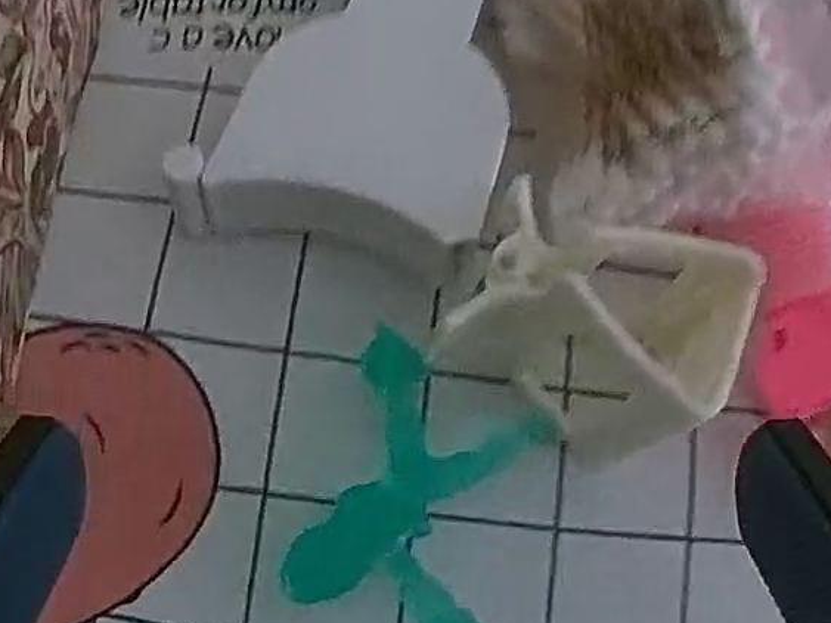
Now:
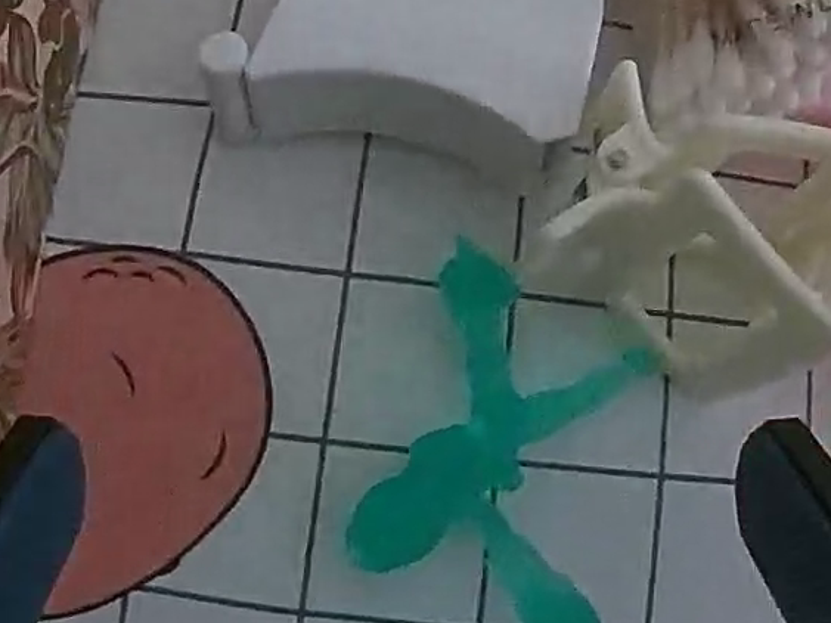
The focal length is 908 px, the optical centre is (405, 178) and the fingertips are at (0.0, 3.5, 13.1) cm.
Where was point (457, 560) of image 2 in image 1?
[376, 596]
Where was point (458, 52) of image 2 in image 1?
[382, 166]
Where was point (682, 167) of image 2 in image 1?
[561, 269]
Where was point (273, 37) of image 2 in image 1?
[225, 150]
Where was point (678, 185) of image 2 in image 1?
[556, 285]
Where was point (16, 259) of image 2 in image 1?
[6, 333]
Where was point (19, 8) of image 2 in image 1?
[12, 122]
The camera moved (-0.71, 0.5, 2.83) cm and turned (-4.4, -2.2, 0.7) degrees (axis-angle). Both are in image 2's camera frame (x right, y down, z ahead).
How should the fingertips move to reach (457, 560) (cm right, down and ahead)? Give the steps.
Match in image 1: (376, 596)
Lens distortion: too large to triangulate
Depth: about 14.8 cm
Right of the camera: about 0.9 cm
Down from the camera: about 6.6 cm
From the fingertips = (right, down, depth) - fingertips = (0.9, 6.6, 14.8) - (0.0, 3.5, 13.1) = (0.9, 3.1, 1.7) cm
Is that point where the fingertips would close? no
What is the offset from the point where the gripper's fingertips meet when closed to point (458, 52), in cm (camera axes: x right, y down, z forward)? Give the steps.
Match in image 1: (382, 166)
Lens distortion: small
Corrected for the turn = (382, 166) rotated by (4.4, 2.2, -0.7) degrees = (416, 96)
Parallax in y = 96 - 52 = 44 px
Pixels from centre = 96 - 178 = -82 px
Depth = (focal length * move down - pixels from centre * move ahead) / parallax = (908 * 0.5 - (-82) * 2.83) / 44 = (454 - (-232.06)) / 44 = 686.06 / 44 = 15.6 cm
Right of the camera = (x - centre x) * depth / focal length = (458 - 405) * 15.6 / 908 = 0.9 cm
Down from the camera = (y - centre y) * depth / focal length = (52 - 178) * 15.6 / 908 = -2.2 cm
From the fingertips = (right, down, depth) - fingertips = (0.9, -2.2, 15.6) - (0.0, 3.5, 13.1) = (0.9, -5.7, 2.5) cm
Is that point where the fingertips would close? no
